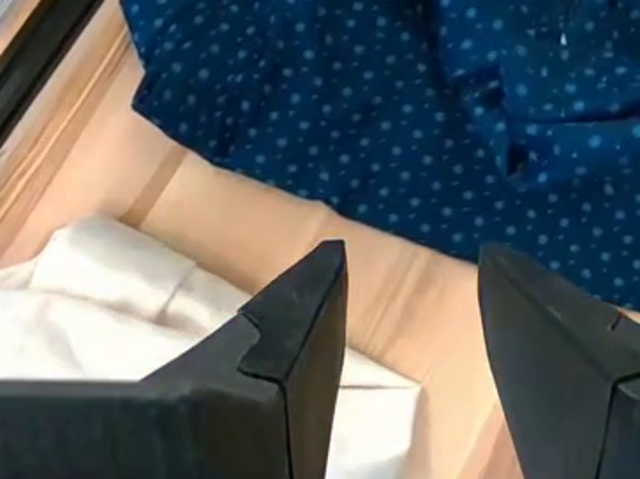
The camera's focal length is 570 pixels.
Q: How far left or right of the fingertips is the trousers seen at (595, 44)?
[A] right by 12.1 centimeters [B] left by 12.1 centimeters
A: [A]
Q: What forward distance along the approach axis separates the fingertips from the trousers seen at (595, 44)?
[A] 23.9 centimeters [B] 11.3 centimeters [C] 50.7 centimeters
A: [A]
